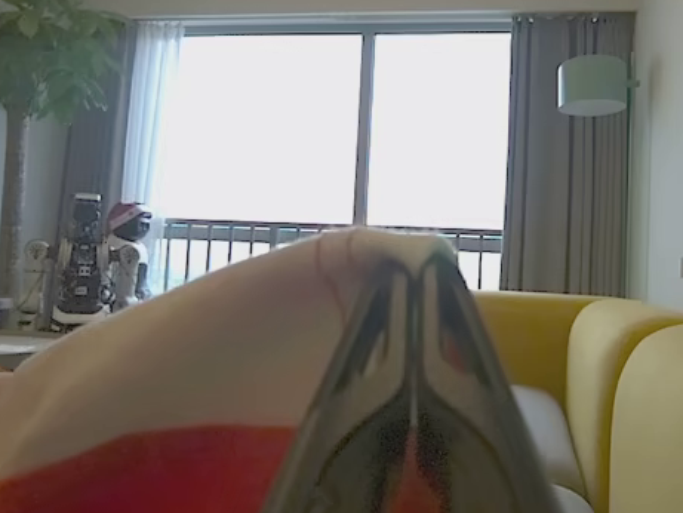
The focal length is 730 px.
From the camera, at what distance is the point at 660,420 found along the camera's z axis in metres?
1.042

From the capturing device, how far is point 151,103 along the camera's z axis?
4264 mm

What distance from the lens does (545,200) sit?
3680 millimetres

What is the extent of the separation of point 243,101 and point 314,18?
26.23 inches

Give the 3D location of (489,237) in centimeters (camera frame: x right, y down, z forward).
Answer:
(80.2, -10.1, 391.0)

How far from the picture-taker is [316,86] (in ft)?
13.994

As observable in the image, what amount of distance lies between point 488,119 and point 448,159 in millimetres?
312

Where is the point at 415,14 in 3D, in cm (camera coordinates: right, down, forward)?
(40.3, -132.4, 391.1)

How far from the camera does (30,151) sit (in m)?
3.844

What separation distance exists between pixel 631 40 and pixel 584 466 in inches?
107.12

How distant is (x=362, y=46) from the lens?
13.771 ft

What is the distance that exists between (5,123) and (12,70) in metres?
0.443

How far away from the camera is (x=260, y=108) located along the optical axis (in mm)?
4342

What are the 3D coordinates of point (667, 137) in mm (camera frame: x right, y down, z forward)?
(1199, -439, 2585)

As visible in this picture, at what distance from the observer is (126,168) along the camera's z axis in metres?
4.250

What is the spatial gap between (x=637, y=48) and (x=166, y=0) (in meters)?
2.624

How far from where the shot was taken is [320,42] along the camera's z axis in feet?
14.034
